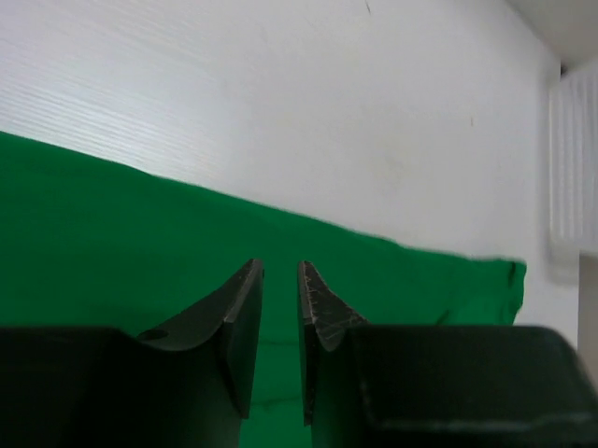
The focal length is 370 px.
**is the camera less than 800 mm away from the spot at pixel column 386, row 250**
yep

**So is the spot at pixel column 163, row 318 further from the camera than 380 mm, would you say?**
nope

**Which is closer: the spot at pixel column 571, row 239, the spot at pixel column 64, row 239?**
the spot at pixel column 64, row 239

**The spot at pixel column 78, row 162 and the spot at pixel column 239, row 200: which of them is farther from the lens?**
the spot at pixel column 239, row 200

